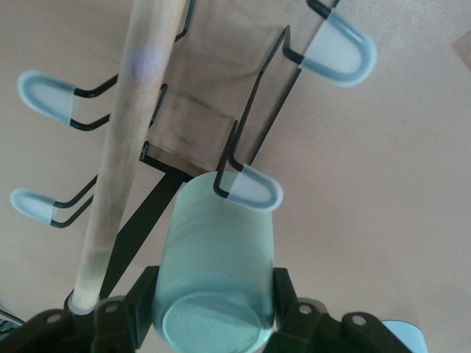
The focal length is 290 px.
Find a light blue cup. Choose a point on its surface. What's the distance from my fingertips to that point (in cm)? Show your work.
Where the fingertips would meet: at (218, 281), depth ≈ 16.4 cm
Light blue cup: at (213, 301), depth ≈ 11.9 cm
Ahead = object depth − fingertip depth = 11.9 − 16.4 = -4.5 cm
Right of the fingertips ≈ 0.1 cm
Down from the fingertips ≈ -0.7 cm
Total distance = √(ahead² + right² + down²) = √((-4.5)² + 0.1² + (-0.7)²) = 4.6 cm
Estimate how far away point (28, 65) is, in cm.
27.8
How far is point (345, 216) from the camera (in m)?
0.30
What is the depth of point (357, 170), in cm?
27.8
